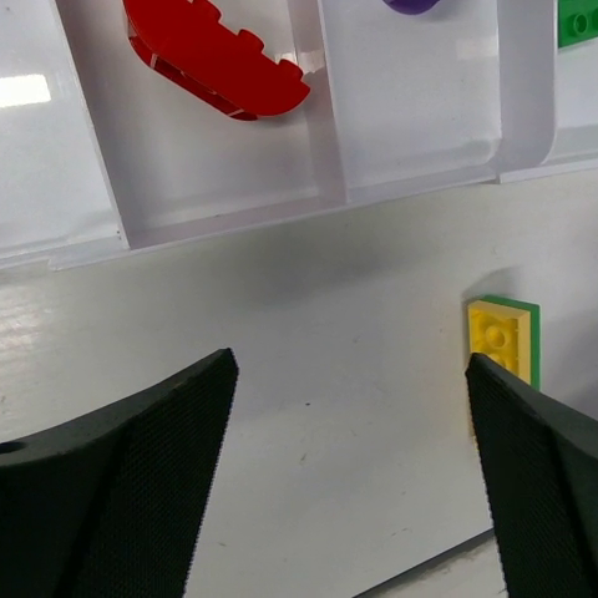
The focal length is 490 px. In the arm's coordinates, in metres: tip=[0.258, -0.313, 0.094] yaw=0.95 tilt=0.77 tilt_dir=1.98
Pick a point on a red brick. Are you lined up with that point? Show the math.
Red brick: pixel (214, 56)
Spot straight below the gripper: (275, 301)
Gap right in the picture ≈ -0.027 m
Gap up in the picture ≈ 0.091 m
Picture right, in the arm's axes = (cos(yaw), sin(yaw)) = (cos(0.95), sin(0.95)) = (0.582, 0.813)
Picture up, in the arm's axes = (-sin(yaw), cos(yaw)) = (-0.813, 0.582)
Move = gap right · picture right + gap up · picture up = -0.027 · (0.582, 0.813) + 0.091 · (-0.813, 0.582) = (-0.090, 0.031) m
New position = tip + move = (0.258, -0.313) + (-0.090, 0.031) = (0.168, -0.282) m
Length of the move = √((-0.090)² + 0.031²) = 0.095 m
Lined up (within 0.02 m)? 0.095 ≥ 0.02, so no
